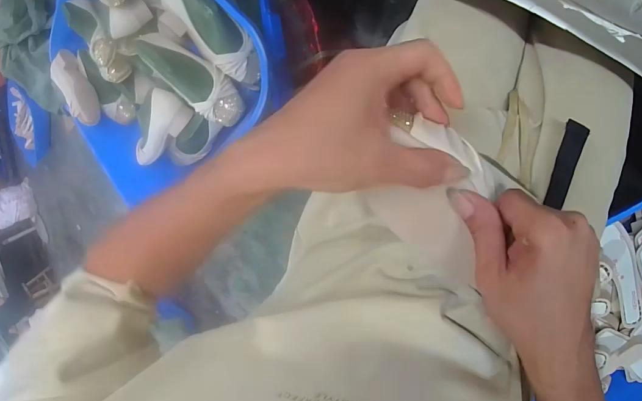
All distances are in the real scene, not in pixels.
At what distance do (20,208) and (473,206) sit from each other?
3.693 m

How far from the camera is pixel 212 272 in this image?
63.20 inches

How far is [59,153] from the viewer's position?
6.793ft

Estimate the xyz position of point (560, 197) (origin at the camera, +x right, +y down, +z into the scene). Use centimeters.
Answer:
(22.6, 0.5, 30.2)

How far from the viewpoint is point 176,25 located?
57.8 centimetres

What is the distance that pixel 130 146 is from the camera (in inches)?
32.65

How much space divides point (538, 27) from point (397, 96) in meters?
0.225

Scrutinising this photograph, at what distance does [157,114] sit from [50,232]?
9.810 feet

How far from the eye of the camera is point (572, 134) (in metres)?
0.273

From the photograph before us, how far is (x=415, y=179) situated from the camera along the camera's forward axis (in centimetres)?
22.0

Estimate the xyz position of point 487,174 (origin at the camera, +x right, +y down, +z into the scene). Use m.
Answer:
(0.118, -0.016, 0.247)

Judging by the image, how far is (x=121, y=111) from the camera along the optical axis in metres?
0.791

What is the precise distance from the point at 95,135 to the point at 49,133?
5.839ft

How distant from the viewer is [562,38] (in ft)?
0.966

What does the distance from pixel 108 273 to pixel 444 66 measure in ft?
1.013

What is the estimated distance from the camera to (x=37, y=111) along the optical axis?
1.938m

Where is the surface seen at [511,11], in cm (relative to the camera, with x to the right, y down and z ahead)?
(20.6, -18.9, 32.0)
